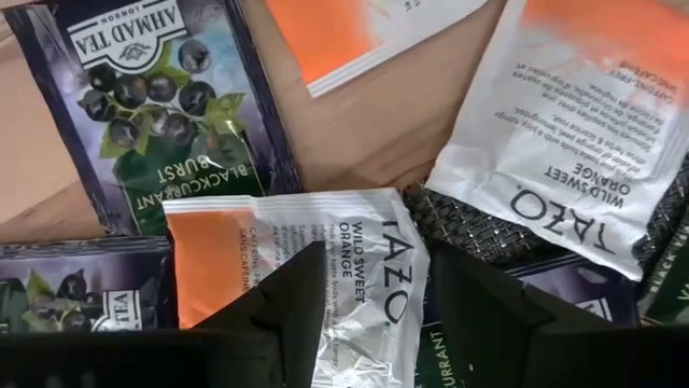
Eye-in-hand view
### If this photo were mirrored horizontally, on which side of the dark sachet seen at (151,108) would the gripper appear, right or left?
left

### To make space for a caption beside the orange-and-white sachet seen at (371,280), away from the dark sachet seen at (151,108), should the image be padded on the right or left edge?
right

